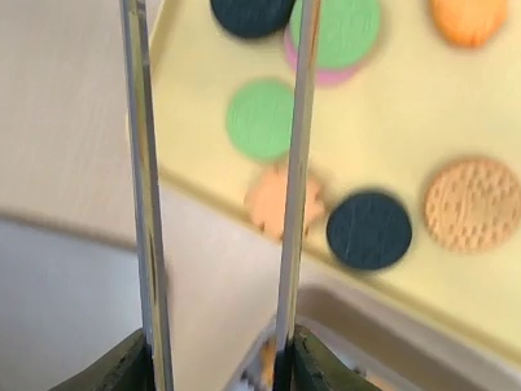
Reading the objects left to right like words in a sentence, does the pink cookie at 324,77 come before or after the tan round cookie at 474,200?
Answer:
before
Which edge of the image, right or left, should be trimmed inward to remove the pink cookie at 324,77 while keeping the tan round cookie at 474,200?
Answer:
left
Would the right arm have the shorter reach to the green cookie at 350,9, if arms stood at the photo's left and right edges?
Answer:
yes
